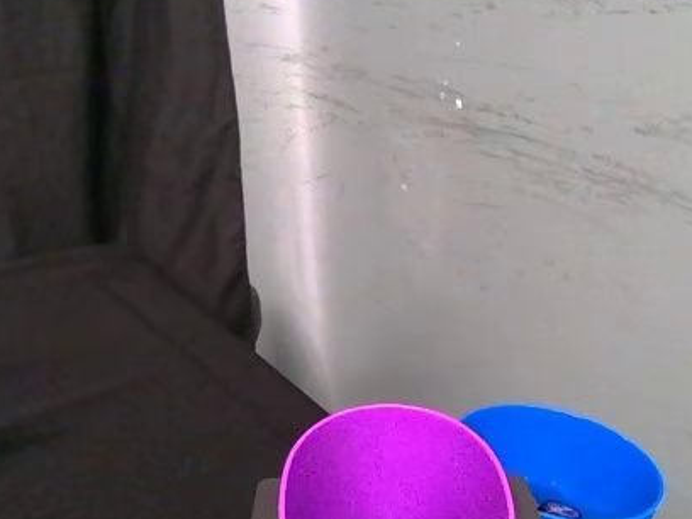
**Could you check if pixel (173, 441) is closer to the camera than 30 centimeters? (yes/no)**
No.

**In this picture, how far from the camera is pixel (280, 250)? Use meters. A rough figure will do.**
Roughly 1.14 meters.

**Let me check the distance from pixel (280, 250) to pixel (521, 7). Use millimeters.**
Roughly 626 millimeters.

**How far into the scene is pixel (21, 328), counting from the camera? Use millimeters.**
Roughly 638 millimeters.

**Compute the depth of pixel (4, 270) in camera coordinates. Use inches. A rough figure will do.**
Roughly 30 inches.

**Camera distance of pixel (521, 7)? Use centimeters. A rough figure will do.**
Roughly 61 centimeters.

